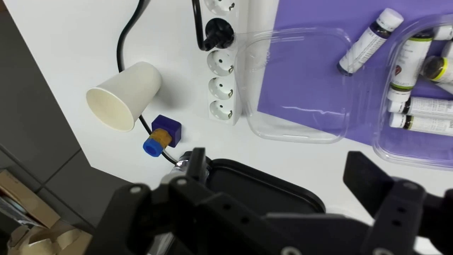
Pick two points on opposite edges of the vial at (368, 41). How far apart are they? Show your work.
True span ≈ 2.3 cm
Endpoints: (361, 35), (377, 49)
Apparent span = sqrt((377 - 361)^2 + (49 - 35)^2) = 21 px
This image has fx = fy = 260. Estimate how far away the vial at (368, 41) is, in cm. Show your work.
Depth = focal length * true span / apparent span = 260 * 2.3 / 21 = 28.5 cm
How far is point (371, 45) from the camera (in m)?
0.285
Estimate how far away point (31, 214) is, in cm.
116.1
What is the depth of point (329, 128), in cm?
40.8
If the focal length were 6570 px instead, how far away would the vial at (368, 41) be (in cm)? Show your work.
Depth = focal length * true span / apparent span = 6570 * 2.3 / 21 = 719.6 cm
